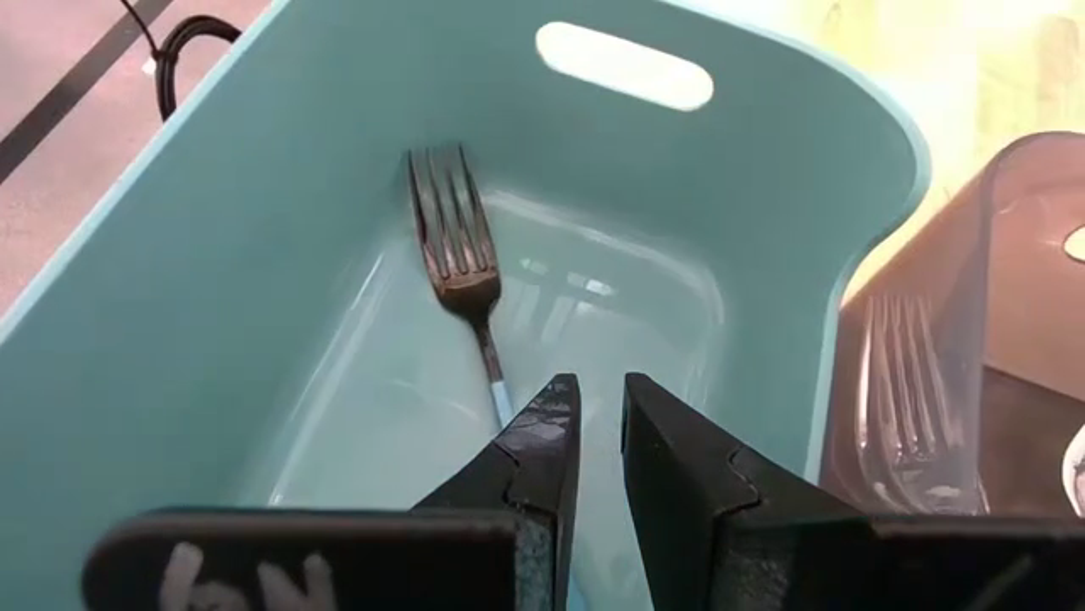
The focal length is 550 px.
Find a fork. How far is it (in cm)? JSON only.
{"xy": [458, 243], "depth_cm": 16.5}
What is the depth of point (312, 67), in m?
0.12
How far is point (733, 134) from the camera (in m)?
0.14
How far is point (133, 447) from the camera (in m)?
0.10
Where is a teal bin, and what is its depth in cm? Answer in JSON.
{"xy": [243, 365], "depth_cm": 12.7}
